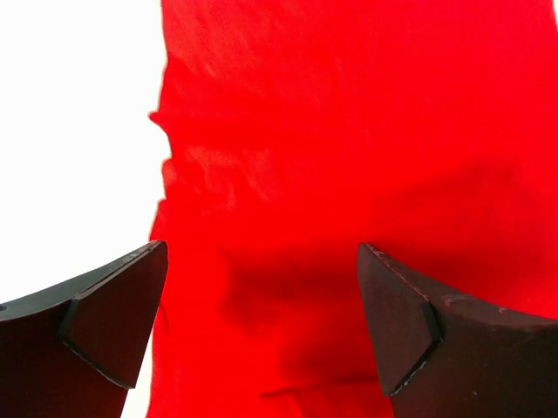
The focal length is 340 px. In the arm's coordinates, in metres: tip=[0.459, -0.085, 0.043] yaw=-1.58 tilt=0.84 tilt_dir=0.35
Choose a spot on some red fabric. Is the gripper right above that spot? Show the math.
Red fabric: pixel (330, 125)
Going straight down, the gripper lands at: (283, 238)
Offset right in the image: about 0.023 m
Offset up in the image: about 0.055 m
Image right, in the arm's axes = (cos(yaw), sin(yaw)) = (cos(-1.58), sin(-1.58)) = (-0.009, -1.000)
Image up, in the arm's axes = (-sin(yaw), cos(yaw)) = (1.000, -0.009)
Move = offset right * image right + offset up * image up = 0.023 * (-0.009, -1.000) + 0.055 * (1.000, -0.009) = (0.055, -0.023) m
New position = tip + move = (0.459, -0.085) + (0.055, -0.023) = (0.514, -0.108) m
Length of the move = sqrt(0.055^2 + (-0.023)^2) = 0.060 m
Lined up (within 0.02 m)? 0.060 >= 0.02, so no
